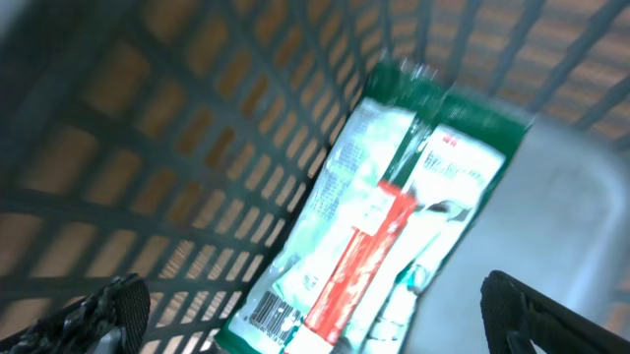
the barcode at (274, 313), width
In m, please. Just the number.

0.03

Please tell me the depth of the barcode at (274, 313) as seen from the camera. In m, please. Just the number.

0.27

